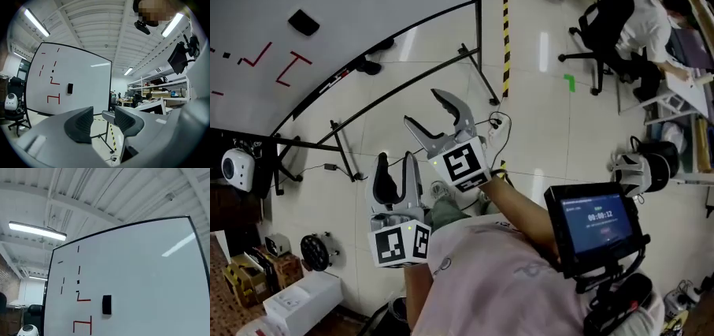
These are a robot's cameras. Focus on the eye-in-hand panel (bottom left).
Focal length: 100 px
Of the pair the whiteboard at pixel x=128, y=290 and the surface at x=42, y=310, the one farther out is the surface at x=42, y=310.
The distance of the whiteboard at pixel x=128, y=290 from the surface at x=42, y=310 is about 80.5 centimetres.
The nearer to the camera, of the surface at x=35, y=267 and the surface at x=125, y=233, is the surface at x=125, y=233.
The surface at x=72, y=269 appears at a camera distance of 80.5 centimetres.
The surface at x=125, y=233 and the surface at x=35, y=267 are 427.5 centimetres apart.
